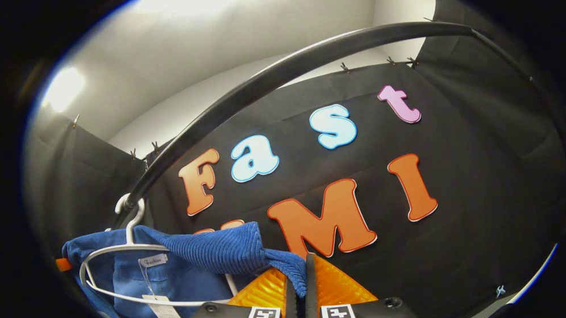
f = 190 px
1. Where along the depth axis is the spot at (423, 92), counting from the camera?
About 81.5 cm.
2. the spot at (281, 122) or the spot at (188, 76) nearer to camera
The spot at (281, 122).
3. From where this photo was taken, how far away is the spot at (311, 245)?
About 59.2 cm.
